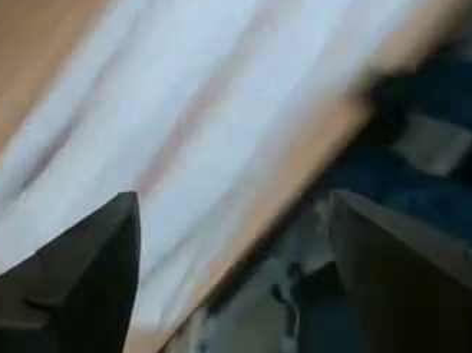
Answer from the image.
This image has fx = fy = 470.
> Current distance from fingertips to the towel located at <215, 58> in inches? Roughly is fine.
Roughly 4 inches.
